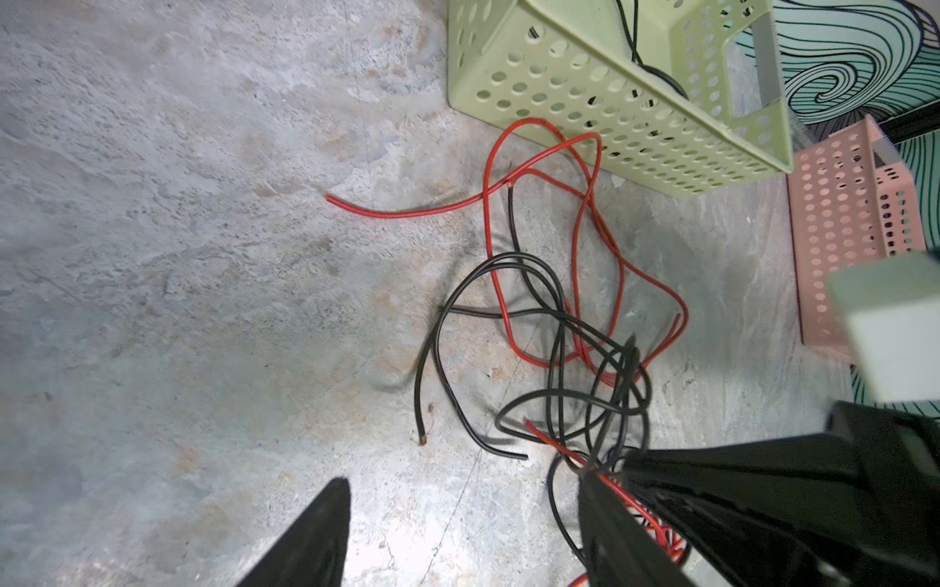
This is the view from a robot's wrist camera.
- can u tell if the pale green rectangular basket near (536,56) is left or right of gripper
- Right for the pale green rectangular basket near (536,56).
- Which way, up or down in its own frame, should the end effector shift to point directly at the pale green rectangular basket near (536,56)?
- It's up.
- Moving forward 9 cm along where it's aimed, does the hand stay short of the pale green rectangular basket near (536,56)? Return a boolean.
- true
